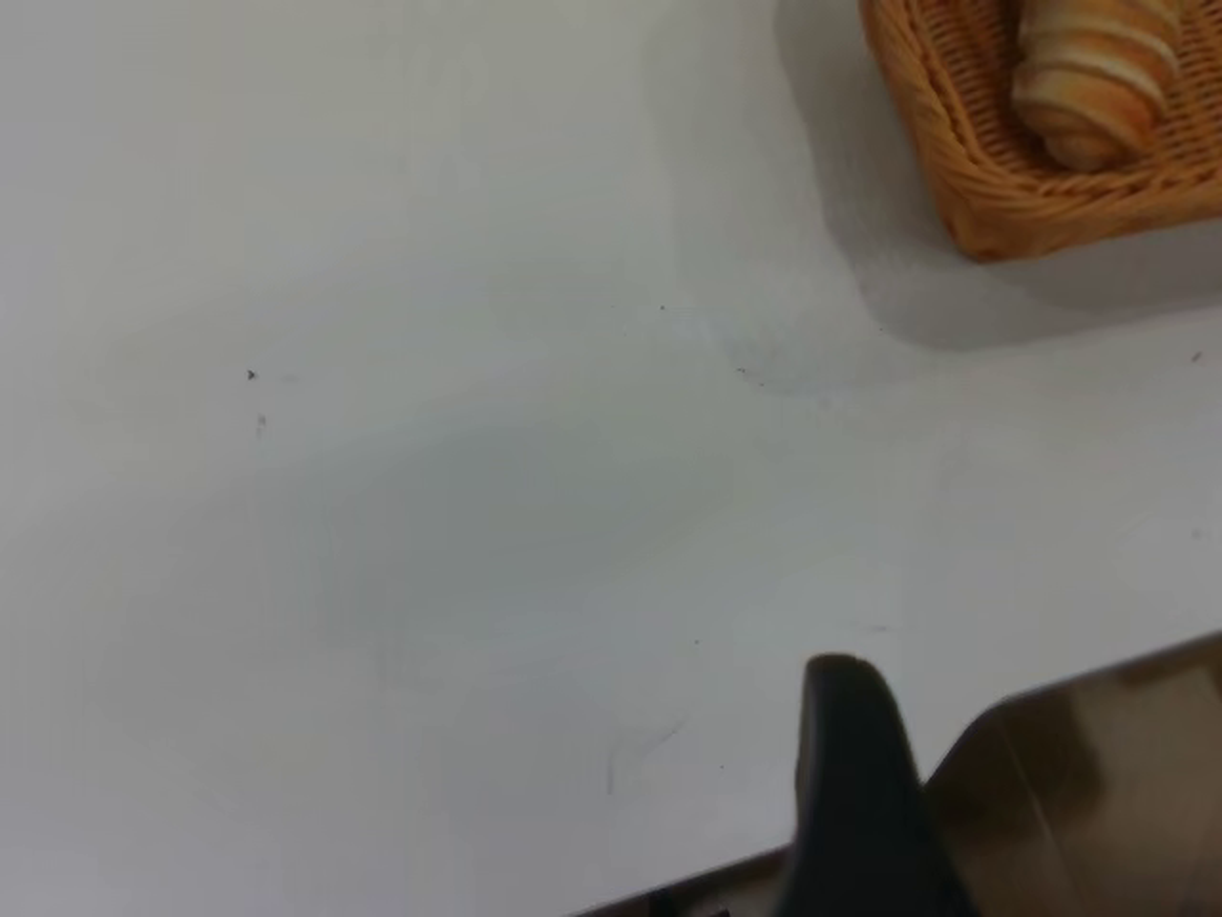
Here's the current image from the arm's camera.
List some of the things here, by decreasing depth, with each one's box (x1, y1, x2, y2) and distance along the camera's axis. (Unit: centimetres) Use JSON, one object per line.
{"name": "brown wicker basket", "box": [859, 0, 1222, 260], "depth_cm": 51.0}
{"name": "bread roll", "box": [1012, 0, 1182, 172], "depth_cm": 45.1}

